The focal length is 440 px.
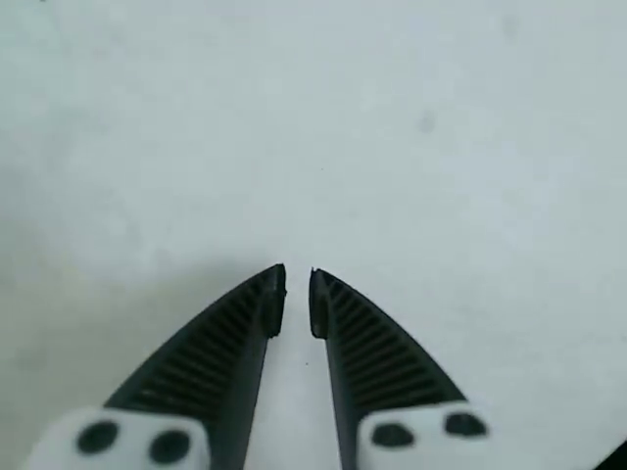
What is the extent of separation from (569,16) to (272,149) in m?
0.14

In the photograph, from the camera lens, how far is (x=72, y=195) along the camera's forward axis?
170 millimetres

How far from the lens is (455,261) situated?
188 millimetres

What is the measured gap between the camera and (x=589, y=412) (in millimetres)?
198

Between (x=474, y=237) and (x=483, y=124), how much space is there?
0.05m

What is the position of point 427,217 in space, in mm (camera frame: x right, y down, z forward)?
(44, -7, 186)

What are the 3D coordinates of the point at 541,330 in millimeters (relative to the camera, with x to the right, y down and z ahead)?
(95, 42, 194)

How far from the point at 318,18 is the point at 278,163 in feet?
0.19

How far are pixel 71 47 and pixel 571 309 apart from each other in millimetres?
231

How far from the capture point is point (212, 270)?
17.6 cm

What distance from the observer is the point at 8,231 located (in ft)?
0.55

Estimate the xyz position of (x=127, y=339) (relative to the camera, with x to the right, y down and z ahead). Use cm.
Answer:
(-7.7, 4.1, 17.4)

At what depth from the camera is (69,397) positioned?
17.3 centimetres

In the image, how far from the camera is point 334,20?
17.4 centimetres

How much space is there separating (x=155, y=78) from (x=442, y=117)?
0.375 feet

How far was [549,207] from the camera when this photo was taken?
192 millimetres

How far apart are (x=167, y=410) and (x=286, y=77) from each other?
13.2 cm

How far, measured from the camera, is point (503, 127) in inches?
7.34
